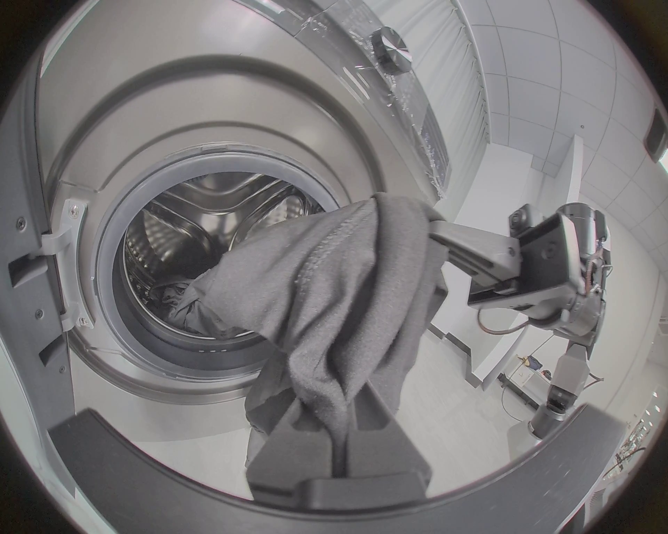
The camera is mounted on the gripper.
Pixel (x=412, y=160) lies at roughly 231 mm from the camera.
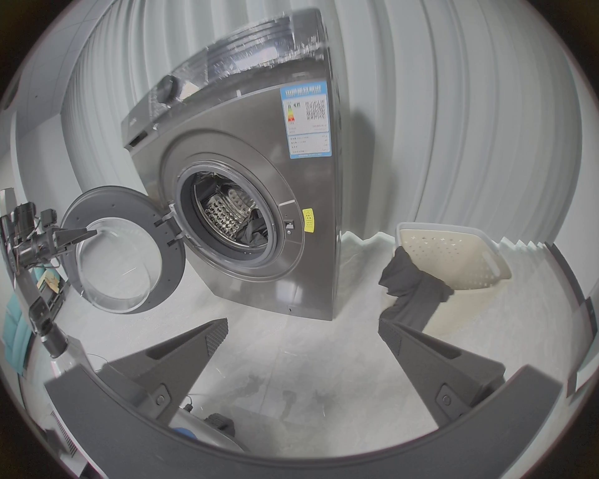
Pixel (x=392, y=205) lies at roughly 841 mm from the camera.
